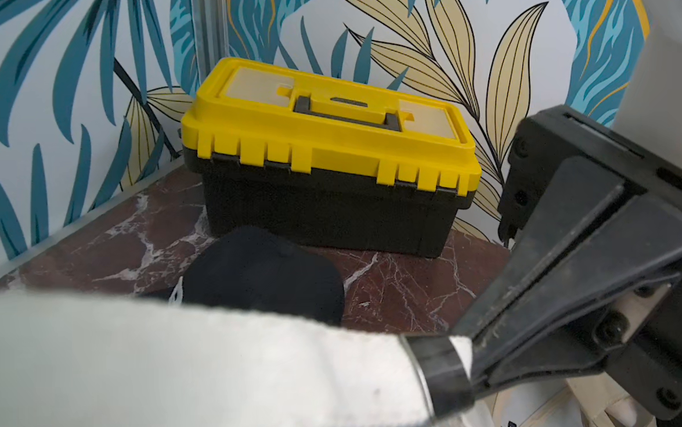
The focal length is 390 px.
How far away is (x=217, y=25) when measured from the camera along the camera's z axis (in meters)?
0.717

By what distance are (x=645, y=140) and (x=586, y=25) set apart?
49.6cm

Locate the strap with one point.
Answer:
[140, 387]

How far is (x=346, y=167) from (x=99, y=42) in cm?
34.6

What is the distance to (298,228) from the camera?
0.561m

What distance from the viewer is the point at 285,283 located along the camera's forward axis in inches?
14.79

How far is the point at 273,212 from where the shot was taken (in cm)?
54.4

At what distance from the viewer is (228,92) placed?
50.7 cm

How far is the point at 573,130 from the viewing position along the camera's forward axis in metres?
0.127

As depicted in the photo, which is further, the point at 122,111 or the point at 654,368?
the point at 122,111

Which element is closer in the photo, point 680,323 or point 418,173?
point 680,323

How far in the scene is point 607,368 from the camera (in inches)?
4.91

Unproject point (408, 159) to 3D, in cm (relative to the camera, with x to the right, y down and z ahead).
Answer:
(8.8, -6.2, 48.9)

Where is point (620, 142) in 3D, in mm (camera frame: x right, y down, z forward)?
(99, -24, 123)

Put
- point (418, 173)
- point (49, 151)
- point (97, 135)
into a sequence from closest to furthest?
1. point (418, 173)
2. point (49, 151)
3. point (97, 135)

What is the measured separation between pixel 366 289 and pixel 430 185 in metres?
0.158

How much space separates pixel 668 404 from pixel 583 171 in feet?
0.278

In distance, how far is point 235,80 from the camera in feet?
1.757
